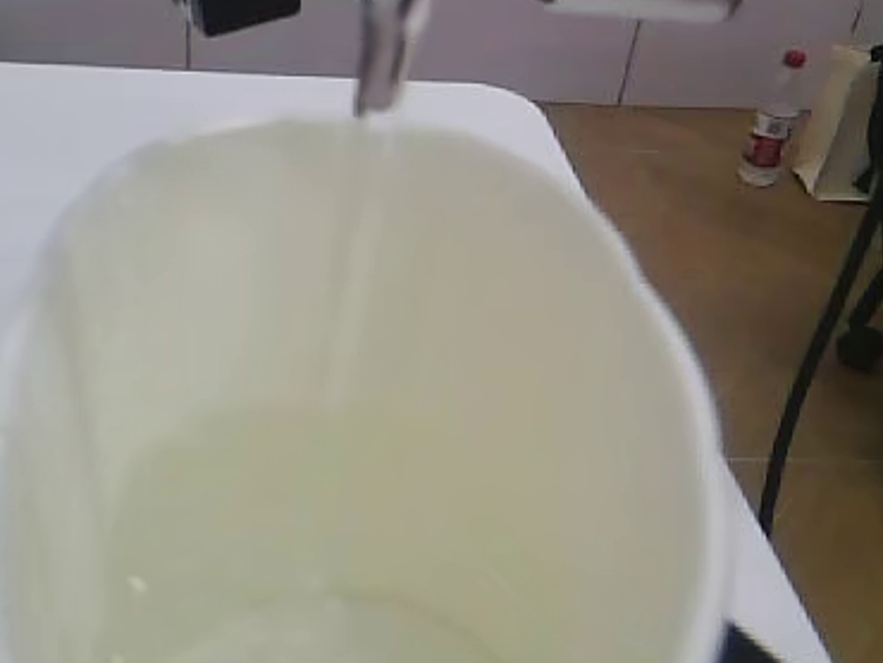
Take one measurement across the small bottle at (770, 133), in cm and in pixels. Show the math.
Real size ≈ 26.2 cm
Endpoints: (754, 183), (799, 50)
Size in the image = sqrt((799 - 754)^2 + (183 - 50)^2) = 140 px
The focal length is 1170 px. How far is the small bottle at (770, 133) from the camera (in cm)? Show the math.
Depth = focal length * real size / size in the image = 1170 * 26.2 / 140 = 219.0 cm
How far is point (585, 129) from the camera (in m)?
2.250
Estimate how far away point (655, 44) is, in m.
2.290
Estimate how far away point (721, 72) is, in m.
2.338
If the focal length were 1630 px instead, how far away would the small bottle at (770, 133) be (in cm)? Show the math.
Depth = focal length * real size / size in the image = 1630 * 26.2 / 140 = 305.0 cm
